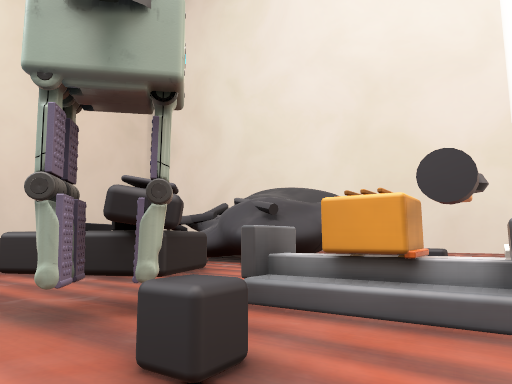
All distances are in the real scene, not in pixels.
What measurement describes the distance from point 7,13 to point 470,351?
198.9 centimetres

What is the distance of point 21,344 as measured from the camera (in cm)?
14.3

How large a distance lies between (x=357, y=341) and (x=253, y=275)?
0.104 meters

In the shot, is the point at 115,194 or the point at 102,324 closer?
the point at 102,324

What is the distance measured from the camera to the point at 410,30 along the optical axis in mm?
1370

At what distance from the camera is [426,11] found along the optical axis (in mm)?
1344

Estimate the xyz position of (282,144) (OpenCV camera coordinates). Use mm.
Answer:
(119, -214, 1635)

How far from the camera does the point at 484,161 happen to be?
3.915ft

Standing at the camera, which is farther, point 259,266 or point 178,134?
point 178,134

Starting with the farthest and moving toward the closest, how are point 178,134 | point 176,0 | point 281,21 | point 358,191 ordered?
point 178,134 → point 281,21 → point 358,191 → point 176,0

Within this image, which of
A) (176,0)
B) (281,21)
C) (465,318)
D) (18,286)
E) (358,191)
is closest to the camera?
(465,318)

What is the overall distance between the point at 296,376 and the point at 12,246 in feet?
1.436

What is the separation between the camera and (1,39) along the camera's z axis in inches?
59.79

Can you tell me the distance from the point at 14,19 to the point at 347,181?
5.175 ft

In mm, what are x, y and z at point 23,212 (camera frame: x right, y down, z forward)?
(-987, 87, 1540)

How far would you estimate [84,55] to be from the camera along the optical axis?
0.194 metres

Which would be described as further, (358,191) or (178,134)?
(178,134)

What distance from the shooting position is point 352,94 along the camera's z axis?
4.833ft

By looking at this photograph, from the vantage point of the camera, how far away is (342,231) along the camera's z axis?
21.4 centimetres

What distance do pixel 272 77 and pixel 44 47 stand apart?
5.226 ft

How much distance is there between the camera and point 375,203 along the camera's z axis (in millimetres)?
205

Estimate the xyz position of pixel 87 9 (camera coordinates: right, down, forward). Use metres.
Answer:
(-0.092, -0.099, 0.197)
